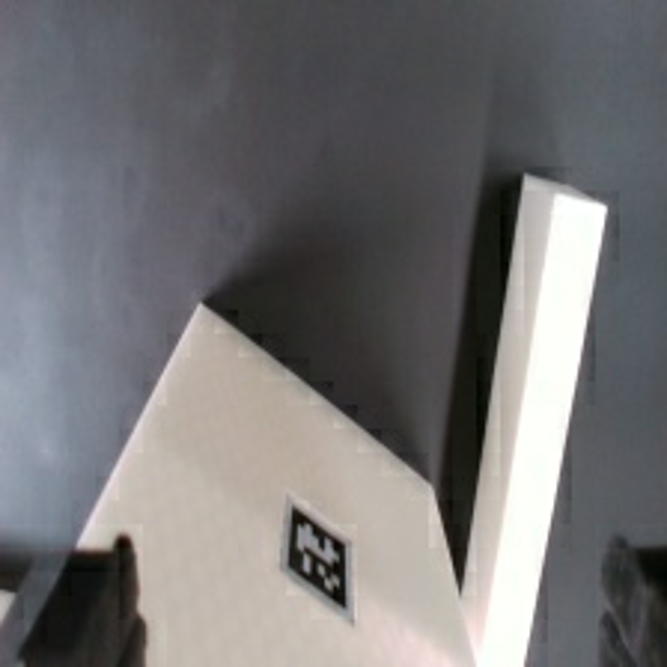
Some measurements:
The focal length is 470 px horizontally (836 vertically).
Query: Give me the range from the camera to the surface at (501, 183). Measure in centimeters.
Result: 20.3
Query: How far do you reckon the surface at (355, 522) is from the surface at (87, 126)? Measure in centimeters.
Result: 14.3
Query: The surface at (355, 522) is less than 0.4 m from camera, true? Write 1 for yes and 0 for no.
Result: 1
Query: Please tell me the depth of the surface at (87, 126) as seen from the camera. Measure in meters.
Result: 0.196
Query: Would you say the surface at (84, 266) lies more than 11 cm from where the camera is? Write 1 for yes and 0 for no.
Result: 1
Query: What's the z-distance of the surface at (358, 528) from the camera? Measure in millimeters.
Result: 172
